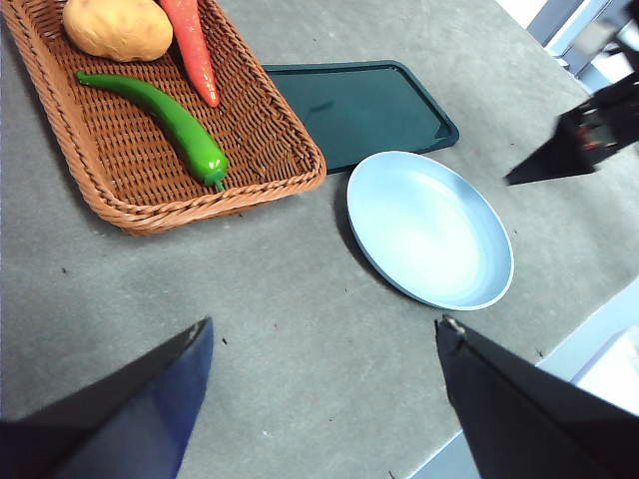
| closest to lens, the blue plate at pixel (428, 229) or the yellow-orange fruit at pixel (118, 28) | the yellow-orange fruit |
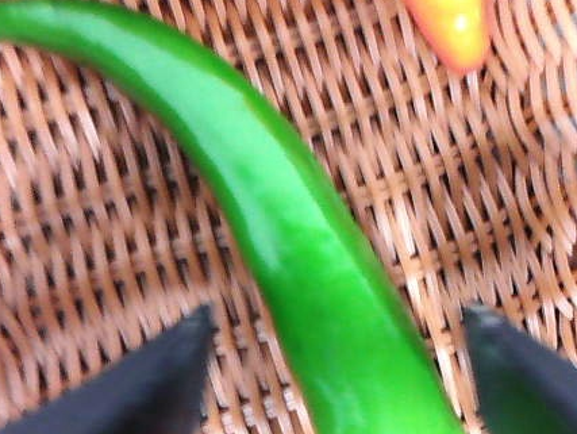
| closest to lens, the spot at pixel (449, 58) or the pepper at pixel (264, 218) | the pepper at pixel (264, 218) |
